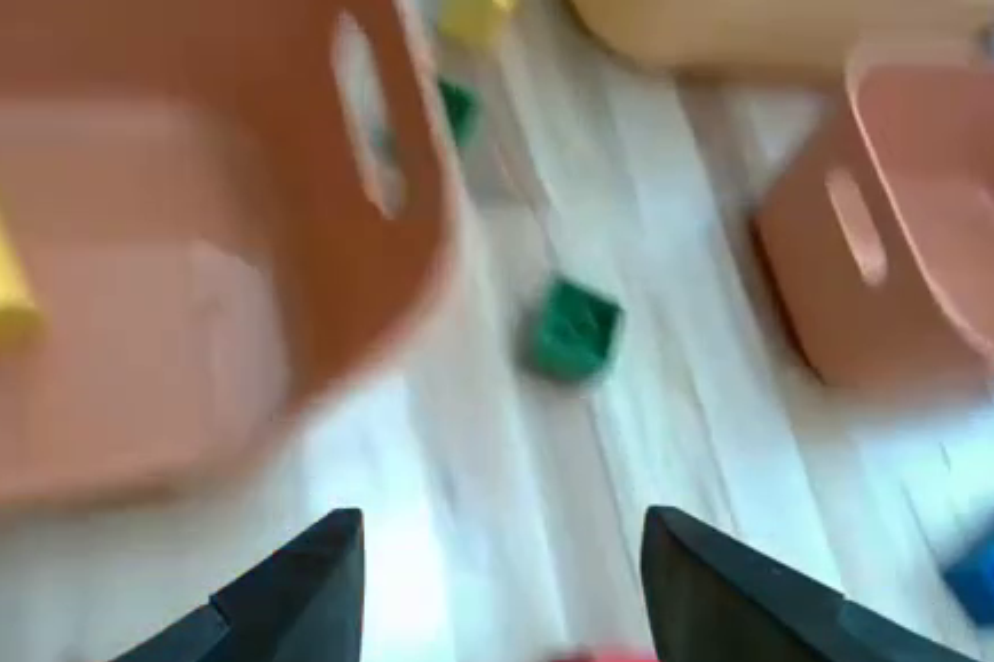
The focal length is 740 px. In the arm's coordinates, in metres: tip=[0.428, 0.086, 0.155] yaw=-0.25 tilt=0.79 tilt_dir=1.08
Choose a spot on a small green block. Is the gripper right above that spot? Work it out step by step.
Small green block: pixel (580, 319)
Where the gripper would land: (349, 648)
Offset right in the image ~ 0.085 m
Offset up in the image ~ 0.128 m
Image right, in the arm's axes = (cos(yaw), sin(yaw)) = (cos(-0.25), sin(-0.25)) = (0.969, -0.247)
Image up, in the arm's axes = (-sin(yaw), cos(yaw)) = (0.247, 0.969)
Move = offset right * image right + offset up * image up = 0.085 * (0.969, -0.247) + 0.128 * (0.247, 0.969) = (0.114, 0.103) m
Target = tip + move = (0.428, 0.086) + (0.114, 0.103) = (0.542, 0.189) m
Length of the move = sqrt(0.114**2 + 0.103**2) = 0.154 m
Lined up (within 0.02 m)? 0.154 >= 0.02, so no
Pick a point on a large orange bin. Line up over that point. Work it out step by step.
Large orange bin: pixel (951, 225)
Where the gripper would land: (349, 648)
Offset right in the image ~ 0.326 m
Offset up in the image ~ 0.234 m
Image right, in the arm's axes = (cos(yaw), sin(yaw)) = (cos(-0.25), sin(-0.25)) = (0.969, -0.247)
Image up, in the arm's axes = (-sin(yaw), cos(yaw)) = (0.247, 0.969)
Move = offset right * image right + offset up * image up = 0.326 * (0.969, -0.247) + 0.234 * (0.247, 0.969) = (0.374, 0.146) m
Target = tip + move = (0.428, 0.086) + (0.374, 0.146) = (0.802, 0.232) m
Length of the move = sqrt(0.374**2 + 0.146**2) = 0.401 m
Lined up to begin with (within 0.02 m)? 0.401 >= 0.02, so no
